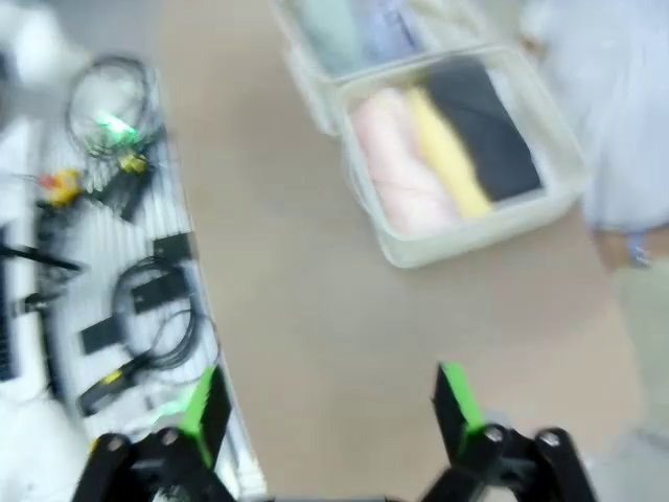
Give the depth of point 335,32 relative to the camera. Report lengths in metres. Point 335,32 sits about 0.501 metres away.
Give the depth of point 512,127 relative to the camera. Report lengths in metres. Point 512,127 sits about 0.402 metres away.
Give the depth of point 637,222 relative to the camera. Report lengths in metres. Point 637,222 sits about 0.445 metres away.
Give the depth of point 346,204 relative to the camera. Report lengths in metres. Point 346,204 sits about 0.560 metres away.
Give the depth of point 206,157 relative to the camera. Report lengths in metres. Point 206,157 sits about 0.614 metres away.
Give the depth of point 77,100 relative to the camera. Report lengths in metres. Point 77,100 sits about 0.671 metres away.
